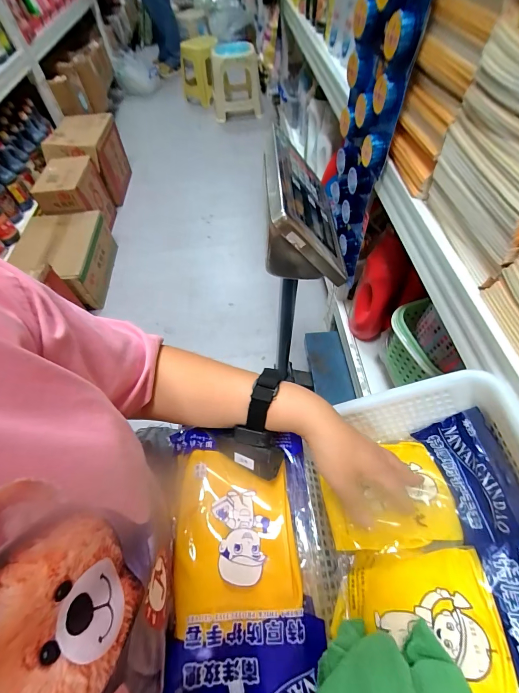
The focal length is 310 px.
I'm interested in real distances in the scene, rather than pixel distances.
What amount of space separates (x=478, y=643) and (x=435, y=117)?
0.597 meters

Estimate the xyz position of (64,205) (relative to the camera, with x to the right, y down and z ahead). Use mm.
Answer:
(-792, -572, 1274)

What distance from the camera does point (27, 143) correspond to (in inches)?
53.17

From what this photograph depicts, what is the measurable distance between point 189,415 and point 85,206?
50.93 inches

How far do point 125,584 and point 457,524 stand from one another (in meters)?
0.342

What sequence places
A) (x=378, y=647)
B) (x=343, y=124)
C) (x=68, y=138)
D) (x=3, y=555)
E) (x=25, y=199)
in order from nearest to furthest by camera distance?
(x=3, y=555), (x=378, y=647), (x=343, y=124), (x=25, y=199), (x=68, y=138)

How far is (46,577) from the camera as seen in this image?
162 mm

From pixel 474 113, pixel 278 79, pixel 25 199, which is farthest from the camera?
pixel 278 79

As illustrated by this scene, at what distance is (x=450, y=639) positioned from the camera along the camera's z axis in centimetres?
24.2

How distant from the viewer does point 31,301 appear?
0.715 ft

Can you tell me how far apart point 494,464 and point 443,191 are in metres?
0.363

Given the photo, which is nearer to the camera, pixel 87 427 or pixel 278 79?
pixel 87 427

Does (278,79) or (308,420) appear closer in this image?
(308,420)

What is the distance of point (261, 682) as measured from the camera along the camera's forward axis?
265mm

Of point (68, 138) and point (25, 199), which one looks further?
point (68, 138)

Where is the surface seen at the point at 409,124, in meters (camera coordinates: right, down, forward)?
(0.232, -0.344, 0.487)

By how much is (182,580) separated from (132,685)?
0.388ft

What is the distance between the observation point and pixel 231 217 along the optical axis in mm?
1642

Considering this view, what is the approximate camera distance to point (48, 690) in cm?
15.0

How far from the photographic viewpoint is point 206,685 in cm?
26.6

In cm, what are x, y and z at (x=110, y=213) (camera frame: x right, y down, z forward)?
(-73.7, -65.8, 155.4)

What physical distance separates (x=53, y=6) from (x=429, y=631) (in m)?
2.474

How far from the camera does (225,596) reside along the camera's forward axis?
29.5 centimetres
